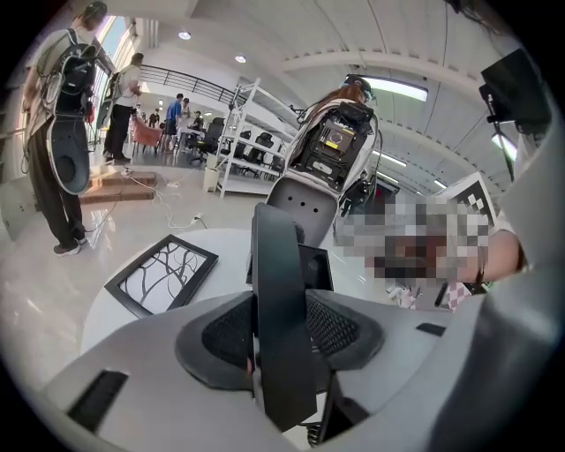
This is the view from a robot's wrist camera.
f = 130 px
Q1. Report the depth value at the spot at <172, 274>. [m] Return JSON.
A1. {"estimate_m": 0.162}

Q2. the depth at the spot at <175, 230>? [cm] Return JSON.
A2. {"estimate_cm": 110.0}

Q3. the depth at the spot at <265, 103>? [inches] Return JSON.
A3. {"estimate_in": 75.9}

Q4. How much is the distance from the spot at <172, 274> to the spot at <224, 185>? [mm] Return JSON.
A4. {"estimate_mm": 2211}

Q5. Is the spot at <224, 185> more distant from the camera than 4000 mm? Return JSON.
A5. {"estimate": false}

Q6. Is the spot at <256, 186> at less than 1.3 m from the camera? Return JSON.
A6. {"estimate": false}

